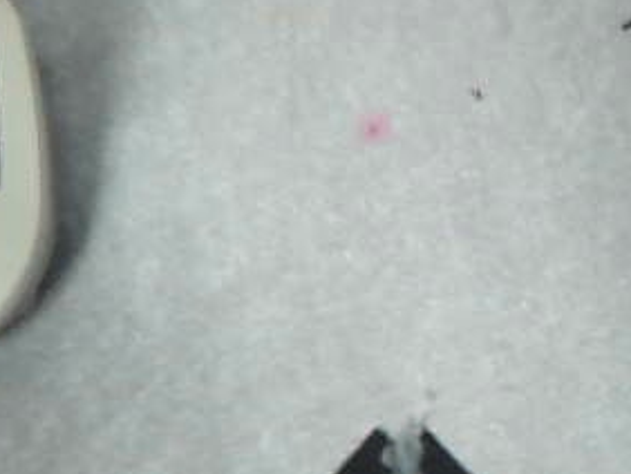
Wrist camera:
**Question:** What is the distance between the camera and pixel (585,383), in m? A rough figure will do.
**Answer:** ~0.28m

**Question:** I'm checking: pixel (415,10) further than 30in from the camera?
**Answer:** no

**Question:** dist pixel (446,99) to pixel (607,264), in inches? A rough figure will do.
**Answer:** ~3in

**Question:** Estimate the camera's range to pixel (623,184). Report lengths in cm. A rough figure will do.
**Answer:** ~30cm

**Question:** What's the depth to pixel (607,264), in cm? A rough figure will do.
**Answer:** ~29cm

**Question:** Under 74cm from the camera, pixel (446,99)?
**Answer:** yes

